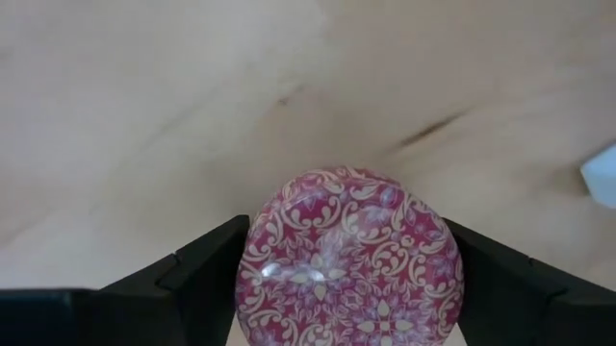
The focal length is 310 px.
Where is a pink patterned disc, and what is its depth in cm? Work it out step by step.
Pixel: (349, 274)
Edges: (243, 256), (459, 256)
Size in pixels = 459 - 243 = 216 px
Physical size ≈ 5.5 cm
Depth = focal length × physical size / size in pixels = 310 × 5.5 / 216 = 7.9 cm
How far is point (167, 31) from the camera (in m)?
0.097
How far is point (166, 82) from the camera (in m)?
0.100
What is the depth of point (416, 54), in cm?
10.6
